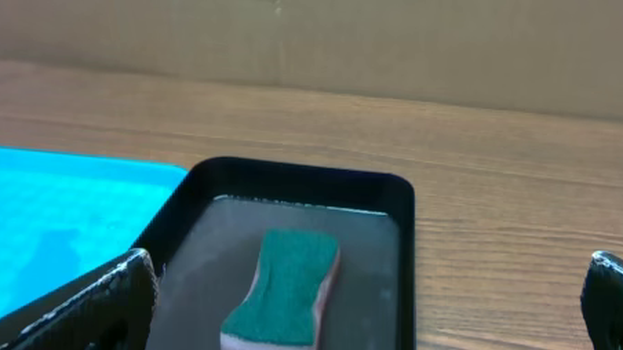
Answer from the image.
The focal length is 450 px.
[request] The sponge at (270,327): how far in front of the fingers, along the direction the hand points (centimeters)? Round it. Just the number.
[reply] 11
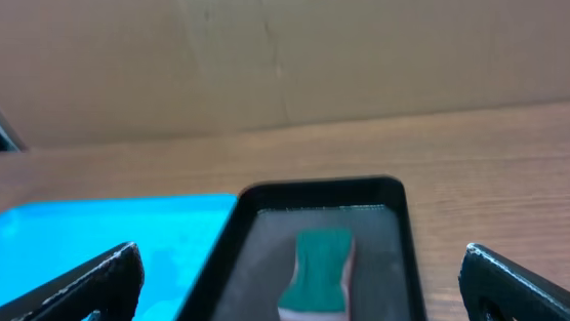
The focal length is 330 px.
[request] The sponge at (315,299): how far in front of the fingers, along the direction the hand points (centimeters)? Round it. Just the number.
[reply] 12
